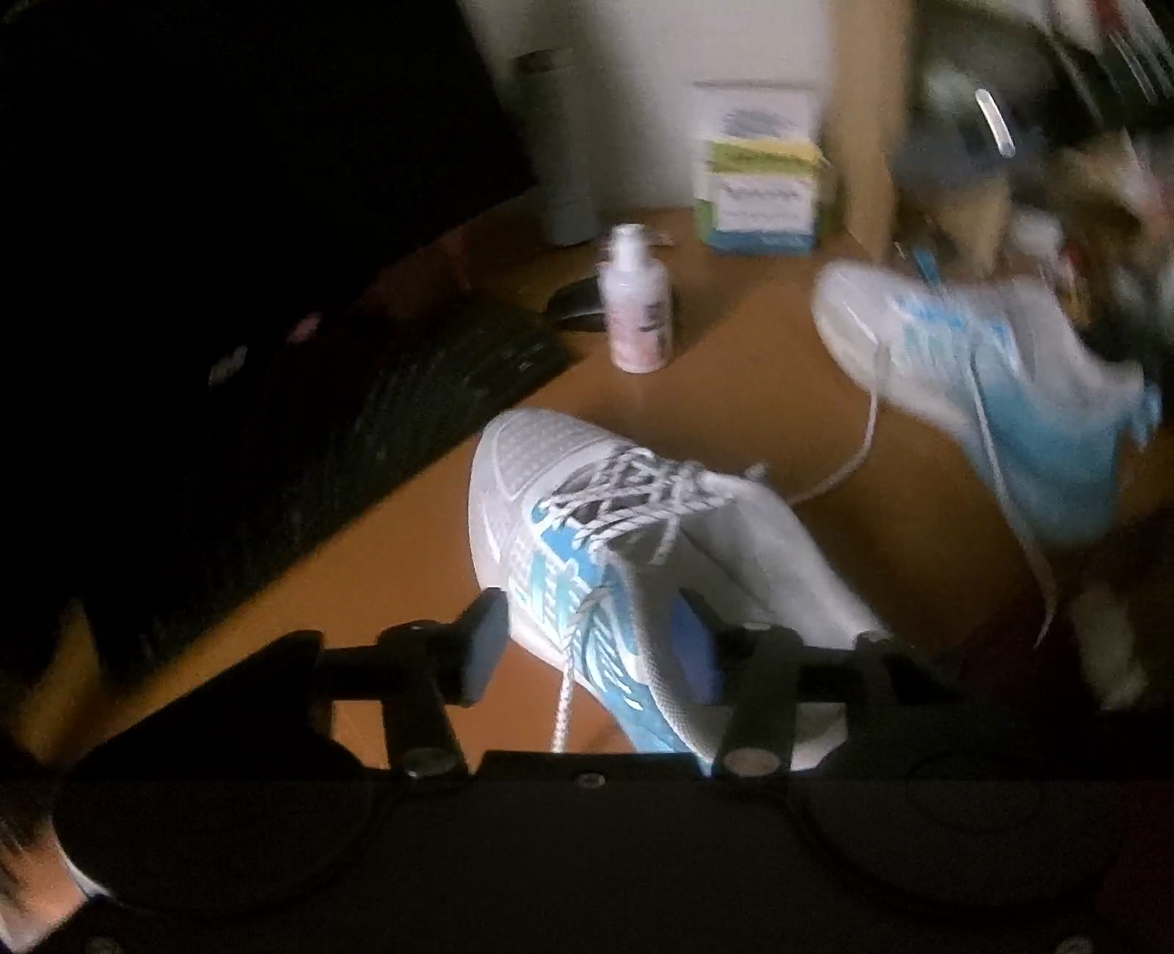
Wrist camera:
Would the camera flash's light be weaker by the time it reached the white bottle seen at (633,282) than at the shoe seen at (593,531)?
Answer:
yes
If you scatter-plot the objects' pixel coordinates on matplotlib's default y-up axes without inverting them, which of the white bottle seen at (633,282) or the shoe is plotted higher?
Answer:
the shoe
